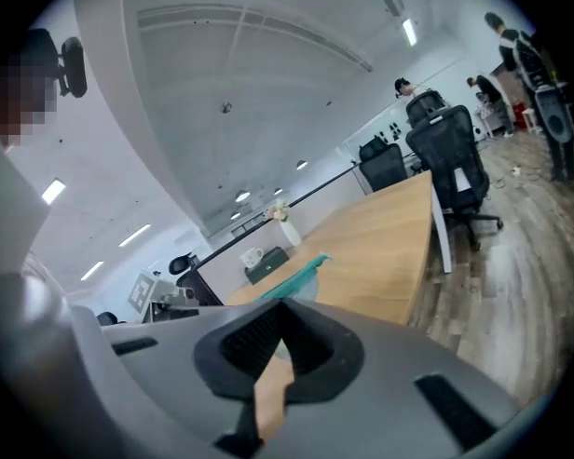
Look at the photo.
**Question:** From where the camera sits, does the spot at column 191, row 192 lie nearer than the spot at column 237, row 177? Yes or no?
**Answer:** Yes.

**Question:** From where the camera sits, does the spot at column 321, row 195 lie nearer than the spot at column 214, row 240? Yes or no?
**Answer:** Yes.

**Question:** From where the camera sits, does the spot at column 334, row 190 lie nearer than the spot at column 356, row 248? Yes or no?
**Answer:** No.

